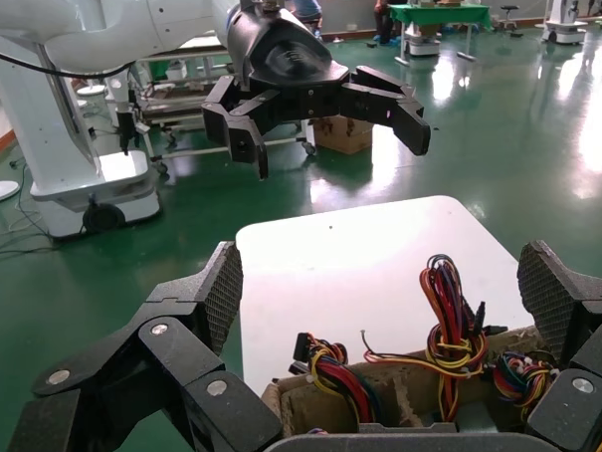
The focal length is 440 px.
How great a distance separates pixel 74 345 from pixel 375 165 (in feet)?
6.343

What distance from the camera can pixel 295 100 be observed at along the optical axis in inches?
12.87

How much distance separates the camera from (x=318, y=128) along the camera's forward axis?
3.154 metres

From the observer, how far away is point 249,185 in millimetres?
2753

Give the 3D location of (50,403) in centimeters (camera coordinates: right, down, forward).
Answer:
(-4.6, 3.3, 8.4)

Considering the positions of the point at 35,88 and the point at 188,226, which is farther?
the point at 188,226

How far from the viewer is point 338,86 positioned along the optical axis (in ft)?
1.039

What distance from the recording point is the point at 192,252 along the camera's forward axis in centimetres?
220.3

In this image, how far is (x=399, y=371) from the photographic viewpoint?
359mm

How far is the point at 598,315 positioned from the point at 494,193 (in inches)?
99.66

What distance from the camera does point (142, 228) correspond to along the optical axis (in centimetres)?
243.6

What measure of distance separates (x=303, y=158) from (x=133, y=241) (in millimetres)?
1243

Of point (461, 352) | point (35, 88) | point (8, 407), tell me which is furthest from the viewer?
point (35, 88)

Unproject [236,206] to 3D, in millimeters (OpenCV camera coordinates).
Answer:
(-363, -111, 2543)

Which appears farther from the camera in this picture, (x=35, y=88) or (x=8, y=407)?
(x=35, y=88)

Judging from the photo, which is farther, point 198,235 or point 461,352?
point 198,235

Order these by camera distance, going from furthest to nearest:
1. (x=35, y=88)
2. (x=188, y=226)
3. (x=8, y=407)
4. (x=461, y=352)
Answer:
(x=188, y=226)
(x=35, y=88)
(x=8, y=407)
(x=461, y=352)

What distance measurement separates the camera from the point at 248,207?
8.303 ft

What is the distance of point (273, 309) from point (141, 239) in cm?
171.6

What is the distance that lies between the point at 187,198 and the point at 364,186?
106.3 centimetres

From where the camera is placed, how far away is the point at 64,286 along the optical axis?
2.075 m

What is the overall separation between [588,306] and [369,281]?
76.7 cm

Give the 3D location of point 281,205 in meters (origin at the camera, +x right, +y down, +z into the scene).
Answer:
(-0.108, -0.116, 2.512)
